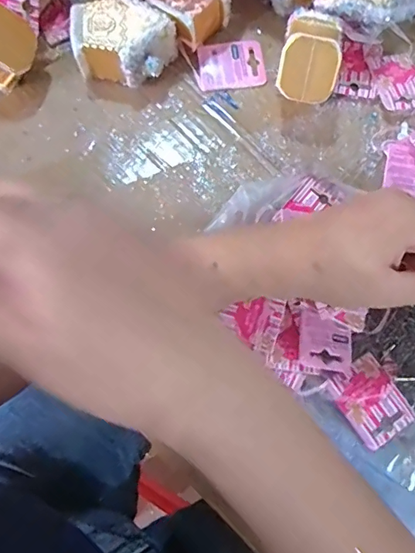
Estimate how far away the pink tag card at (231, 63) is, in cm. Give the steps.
Edges: (195, 75), (264, 66)
Real size ≈ 6.6 cm
Size in the image = √((264 - 195)² + (75 - 66)²) = 70 px
Focal length ≈ 470 px
Depth = focal length · real size / size in the image = 470 · 6.6 / 70 = 44.3 cm
